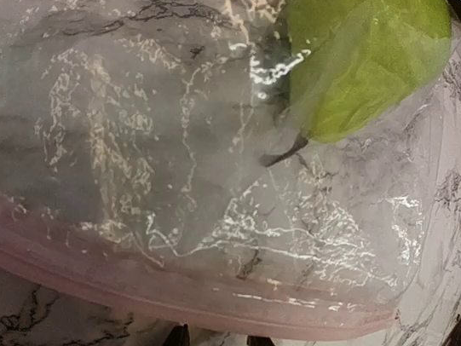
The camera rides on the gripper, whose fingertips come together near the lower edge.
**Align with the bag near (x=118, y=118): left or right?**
Left for the bag near (x=118, y=118).

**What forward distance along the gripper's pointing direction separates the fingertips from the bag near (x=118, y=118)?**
Estimated 2.4 centimeters.

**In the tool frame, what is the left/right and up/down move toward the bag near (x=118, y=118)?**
You'd move 3.2 centimeters left and 7.1 centimeters up.

